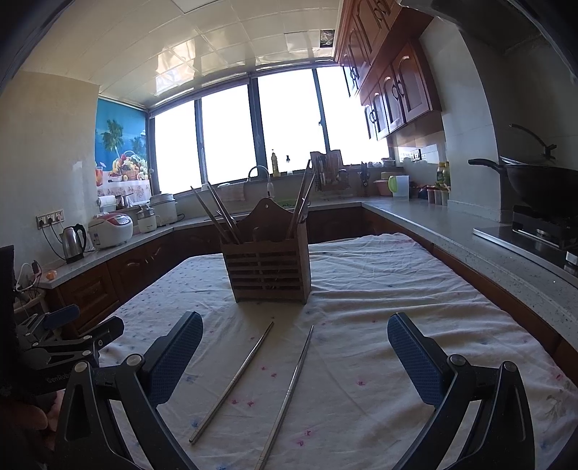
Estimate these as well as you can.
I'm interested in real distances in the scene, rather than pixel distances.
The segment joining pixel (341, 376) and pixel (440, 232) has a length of forty-seven centimetres.
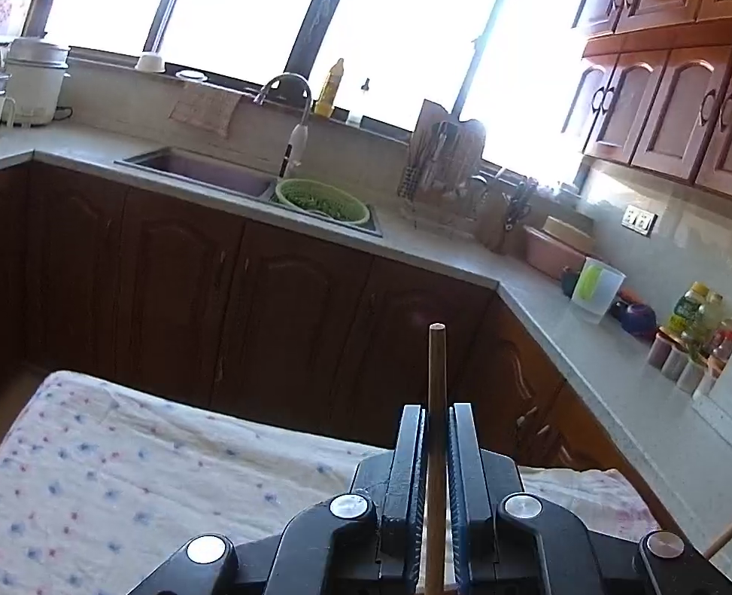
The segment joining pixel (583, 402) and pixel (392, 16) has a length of one hundred sixty centimetres.
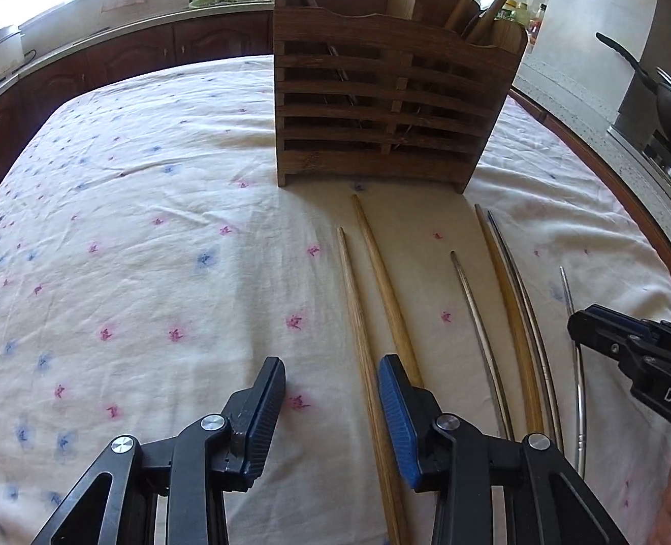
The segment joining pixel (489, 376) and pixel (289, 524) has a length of eleven centimetres.
